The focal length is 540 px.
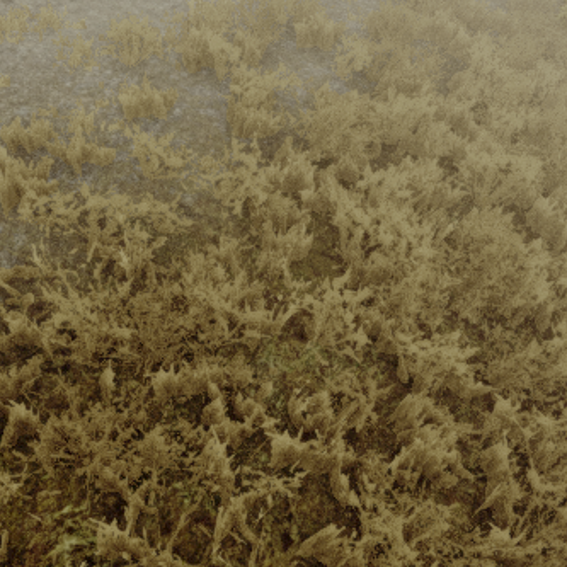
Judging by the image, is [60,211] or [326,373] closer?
[60,211]

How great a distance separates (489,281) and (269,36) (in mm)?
3281

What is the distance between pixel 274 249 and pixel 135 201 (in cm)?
116

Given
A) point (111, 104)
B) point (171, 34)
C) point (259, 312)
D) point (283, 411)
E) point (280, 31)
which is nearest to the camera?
point (259, 312)

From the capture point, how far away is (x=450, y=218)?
494cm

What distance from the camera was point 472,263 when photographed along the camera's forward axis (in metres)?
4.09

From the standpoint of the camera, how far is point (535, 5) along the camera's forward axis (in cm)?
753

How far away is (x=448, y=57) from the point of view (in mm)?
6415

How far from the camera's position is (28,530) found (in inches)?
122

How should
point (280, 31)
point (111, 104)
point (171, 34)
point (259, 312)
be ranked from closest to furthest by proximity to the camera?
point (259, 312) < point (111, 104) < point (171, 34) < point (280, 31)

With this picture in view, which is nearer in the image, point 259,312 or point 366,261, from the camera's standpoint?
point 259,312

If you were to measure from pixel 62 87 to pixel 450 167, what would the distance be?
380cm

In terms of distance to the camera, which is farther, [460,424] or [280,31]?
[280,31]

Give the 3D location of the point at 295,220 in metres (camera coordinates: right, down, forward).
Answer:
(0.10, -0.54, 4.49)

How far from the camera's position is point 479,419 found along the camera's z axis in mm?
3886

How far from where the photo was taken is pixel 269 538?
3.28 meters

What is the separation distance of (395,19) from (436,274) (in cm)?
322

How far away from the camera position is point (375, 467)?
3494mm

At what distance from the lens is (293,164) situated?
14.7 feet

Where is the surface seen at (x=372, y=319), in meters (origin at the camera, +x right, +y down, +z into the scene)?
(0.62, 0.22, 3.90)

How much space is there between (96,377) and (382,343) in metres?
1.90

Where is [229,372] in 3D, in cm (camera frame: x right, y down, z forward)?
(-34, 52, 357)

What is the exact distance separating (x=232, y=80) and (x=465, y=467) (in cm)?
375
